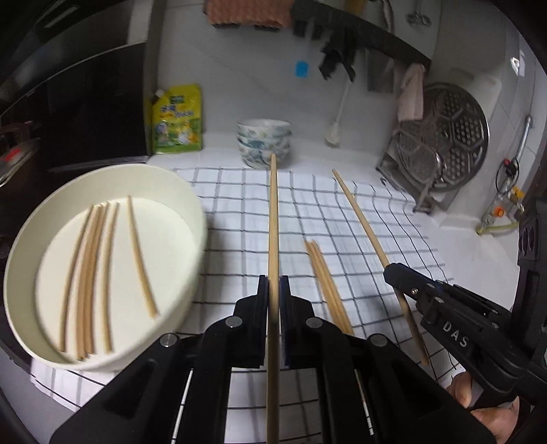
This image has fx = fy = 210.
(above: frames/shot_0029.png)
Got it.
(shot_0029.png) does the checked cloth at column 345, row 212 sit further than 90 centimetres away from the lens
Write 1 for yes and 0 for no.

0

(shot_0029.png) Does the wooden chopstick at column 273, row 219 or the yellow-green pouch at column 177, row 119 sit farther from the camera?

It's the yellow-green pouch.

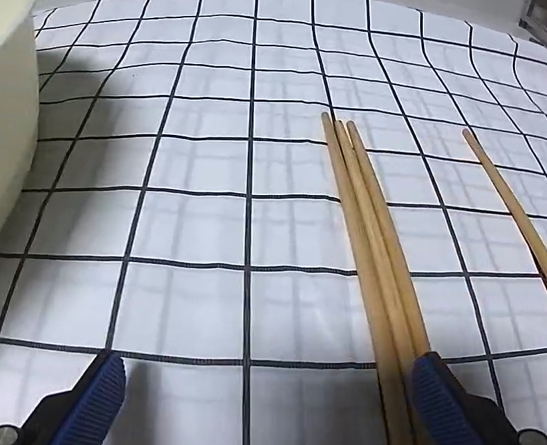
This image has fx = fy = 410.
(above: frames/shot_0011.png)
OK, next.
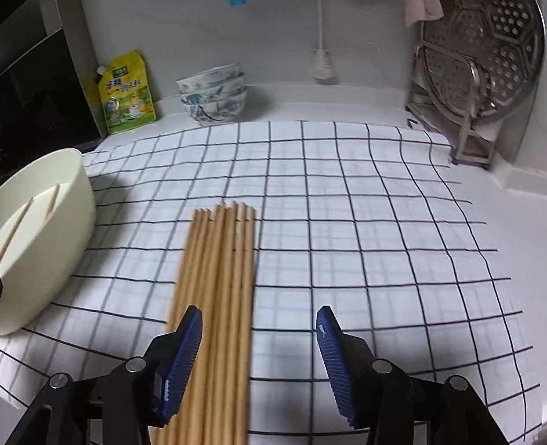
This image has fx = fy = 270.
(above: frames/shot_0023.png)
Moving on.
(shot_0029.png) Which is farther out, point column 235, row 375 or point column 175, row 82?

Point column 175, row 82 is farther.

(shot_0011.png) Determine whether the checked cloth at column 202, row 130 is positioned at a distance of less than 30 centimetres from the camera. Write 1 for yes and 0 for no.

1

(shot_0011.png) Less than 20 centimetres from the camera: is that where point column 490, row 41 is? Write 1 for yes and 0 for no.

0

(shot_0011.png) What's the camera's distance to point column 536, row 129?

Close to 25.7 centimetres.

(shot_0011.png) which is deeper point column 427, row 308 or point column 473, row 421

Point column 427, row 308 is the more distant one.

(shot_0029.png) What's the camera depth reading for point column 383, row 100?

Roughly 45.1 centimetres.

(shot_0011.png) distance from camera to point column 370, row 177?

Looks like 19.1 centimetres.

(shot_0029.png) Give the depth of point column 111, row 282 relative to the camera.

I'd estimate 18.0 centimetres.

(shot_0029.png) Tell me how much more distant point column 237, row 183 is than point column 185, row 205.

About 13.2 centimetres.

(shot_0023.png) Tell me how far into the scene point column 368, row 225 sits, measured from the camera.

Its depth is about 26.2 centimetres.

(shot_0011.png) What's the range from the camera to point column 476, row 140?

23.4 centimetres.

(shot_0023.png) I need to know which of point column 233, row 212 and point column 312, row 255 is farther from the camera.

Point column 233, row 212 is farther.

